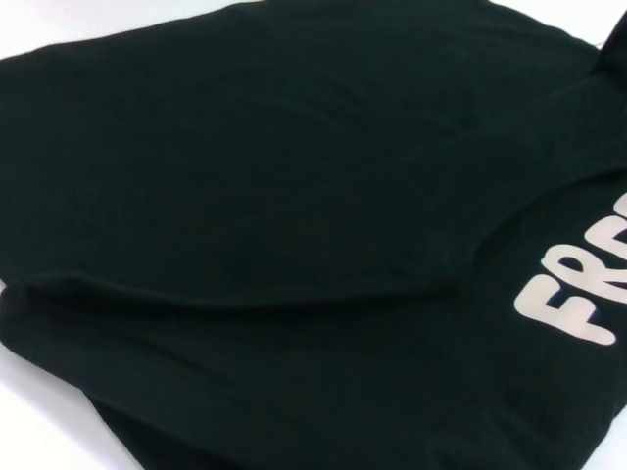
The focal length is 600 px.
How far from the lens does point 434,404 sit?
24.0 cm

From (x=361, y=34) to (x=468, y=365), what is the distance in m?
0.331

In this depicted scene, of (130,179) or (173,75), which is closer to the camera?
(130,179)

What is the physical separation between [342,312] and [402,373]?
0.040 m

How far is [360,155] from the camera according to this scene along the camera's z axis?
1.229ft

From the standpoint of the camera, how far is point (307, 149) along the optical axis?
14.67 inches

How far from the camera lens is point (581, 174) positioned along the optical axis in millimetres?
376

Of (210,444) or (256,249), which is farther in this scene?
(256,249)

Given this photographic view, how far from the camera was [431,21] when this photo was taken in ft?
1.754

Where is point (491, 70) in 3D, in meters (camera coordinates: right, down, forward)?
(0.145, -0.132, 0.474)

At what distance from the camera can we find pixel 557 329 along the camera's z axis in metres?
0.274

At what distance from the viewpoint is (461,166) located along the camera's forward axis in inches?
14.81

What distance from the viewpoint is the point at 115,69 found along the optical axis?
16.39 inches

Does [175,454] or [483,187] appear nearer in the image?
[175,454]

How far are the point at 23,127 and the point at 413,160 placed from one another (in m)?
0.237

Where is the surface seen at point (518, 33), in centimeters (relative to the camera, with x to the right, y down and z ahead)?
(18.6, -18.1, 53.1)

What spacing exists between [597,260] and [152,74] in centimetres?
30.5
